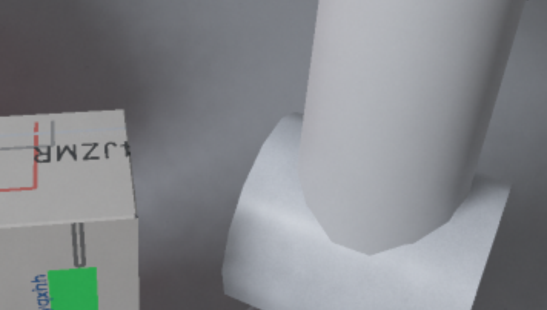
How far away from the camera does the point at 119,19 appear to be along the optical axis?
2.488ft

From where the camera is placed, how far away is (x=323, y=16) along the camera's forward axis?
0.311 meters

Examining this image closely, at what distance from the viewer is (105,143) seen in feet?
1.052

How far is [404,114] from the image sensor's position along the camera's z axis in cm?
30.6
